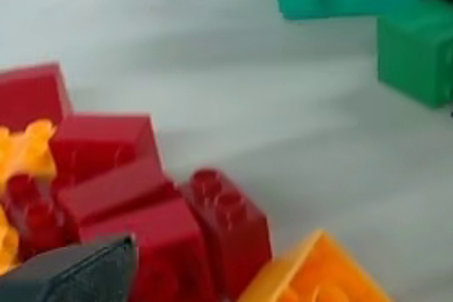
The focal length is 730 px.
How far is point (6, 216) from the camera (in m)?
0.227
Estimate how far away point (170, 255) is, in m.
0.218
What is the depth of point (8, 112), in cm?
30.0
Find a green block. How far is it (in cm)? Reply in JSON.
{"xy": [433, 53], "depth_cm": 30.8}
